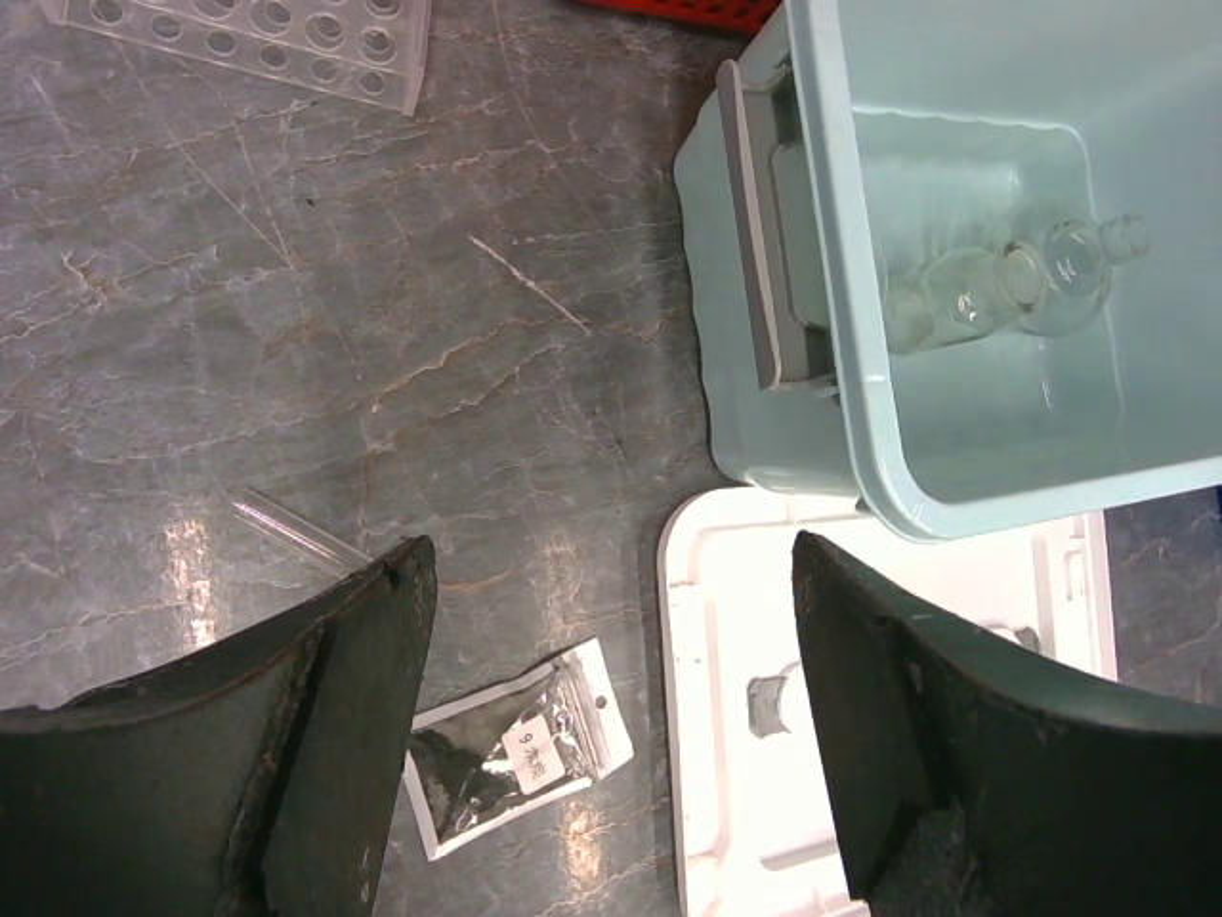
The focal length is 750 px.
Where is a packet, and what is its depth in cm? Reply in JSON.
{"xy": [524, 744], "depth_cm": 32.2}
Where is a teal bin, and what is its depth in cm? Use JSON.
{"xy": [875, 128], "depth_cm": 38.2}
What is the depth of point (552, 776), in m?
0.325
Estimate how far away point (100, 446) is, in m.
0.272
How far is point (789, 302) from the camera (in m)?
0.233
